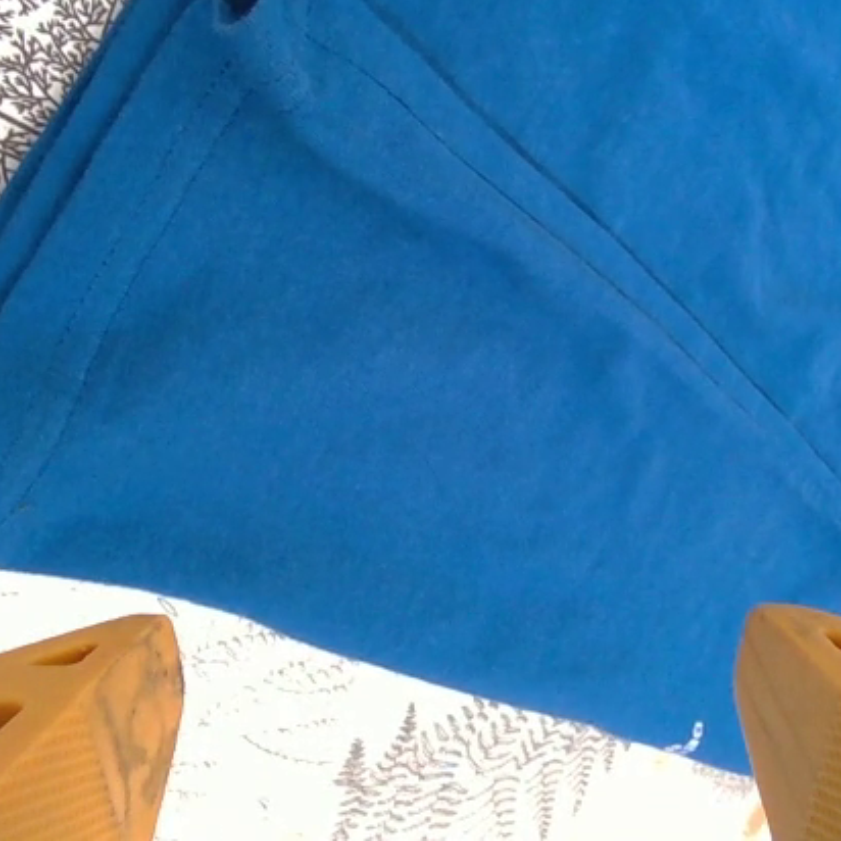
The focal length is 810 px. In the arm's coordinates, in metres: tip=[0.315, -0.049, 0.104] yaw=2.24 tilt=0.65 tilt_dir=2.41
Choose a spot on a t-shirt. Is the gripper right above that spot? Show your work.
T-shirt: at (574, 272)
Going straight down, the gripper lands at: (190, 412)
Gap right in the image ≈ 0.105 m
Gap up in the image ≈ 0.012 m
Image right, in the arm's axes = (cos(yaw), sin(yaw)) = (cos(2.24), sin(2.24)) = (-0.620, 0.784)
Image up, in the arm's axes = (-sin(yaw), cos(yaw)) = (-0.784, -0.620)
Move = gap right · image right + gap up · image up = 0.105 · (-0.620, 0.784) + 0.012 · (-0.784, -0.620) = (-0.075, 0.075) m
Goal = tip + move = (0.315, -0.049) + (-0.075, 0.075) = (0.240, 0.026) m
Length of the move = √((-0.075)² + 0.075²) = 0.106 m
Lined up (within 0.02 m)? 0.106 ≥ 0.02, so no
